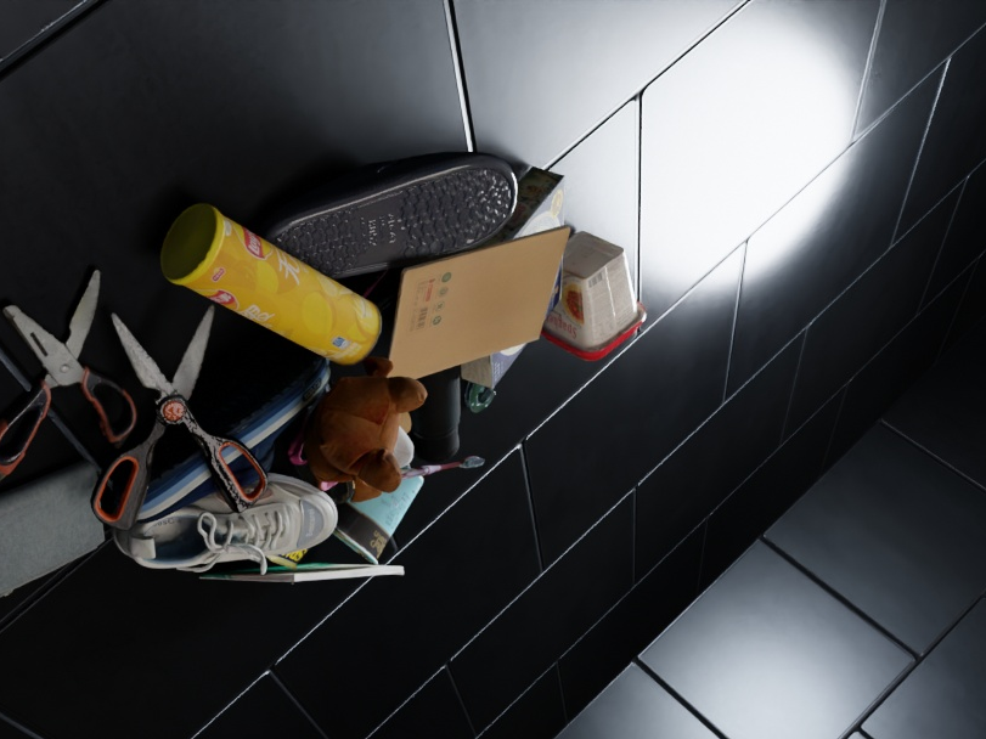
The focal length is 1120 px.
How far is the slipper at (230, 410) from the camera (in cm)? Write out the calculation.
Edge pixels: (286, 344), (151, 520)
True span parallel to the image plane ≈ 21.8 cm
Span in pixels = √((286 − 151)² + (520 − 344)²) = 222 px
Distance from the camera = focal length × true span ÷ span in pixels = 1120 × 21.8 ÷ 222 = 110.0 cm
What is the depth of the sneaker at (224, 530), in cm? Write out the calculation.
Edge pixels: (127, 557), (332, 500)
True span parallel to the image plane ≈ 21.6 cm
Span in pixels = √((332 − 127)² + (557 − 500)²) = 213 px
Distance from the camera = focal length × true span ÷ span in pixels = 1120 × 21.6 ÷ 213 = 113.6 cm
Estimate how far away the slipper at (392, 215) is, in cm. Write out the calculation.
Edge pixels: (266, 240), (518, 178)
True span parallel to the image plane ≈ 24.4 cm
Span in pixels = √((518 − 266)² + (240 − 178)²) = 260 px
Distance from the camera = focal length × true span ÷ span in pixels = 1120 × 24.4 ÷ 260 = 105.1 cm
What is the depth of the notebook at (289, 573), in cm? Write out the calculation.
Edge pixels: (201, 579), (403, 565)
True span parallel to the image plane ≈ 24.3 cm
Span in pixels = √((403 − 201)² + (579 − 565)²) = 202 px
Distance from the camera = focal length × true span ÷ span in pixels = 1120 × 24.3 ÷ 202 = 134.7 cm
